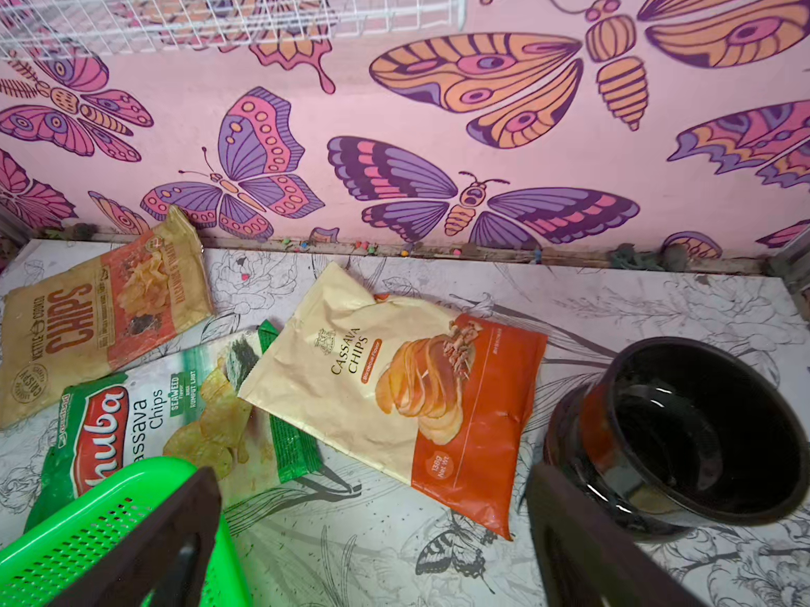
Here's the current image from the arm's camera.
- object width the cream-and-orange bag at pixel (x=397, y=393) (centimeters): 18.0
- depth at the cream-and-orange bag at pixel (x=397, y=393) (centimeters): 38.2
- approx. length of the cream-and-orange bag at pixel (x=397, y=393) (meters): 0.281
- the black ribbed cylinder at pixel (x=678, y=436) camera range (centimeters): 23.2
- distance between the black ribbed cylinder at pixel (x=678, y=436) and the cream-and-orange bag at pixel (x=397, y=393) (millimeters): 232
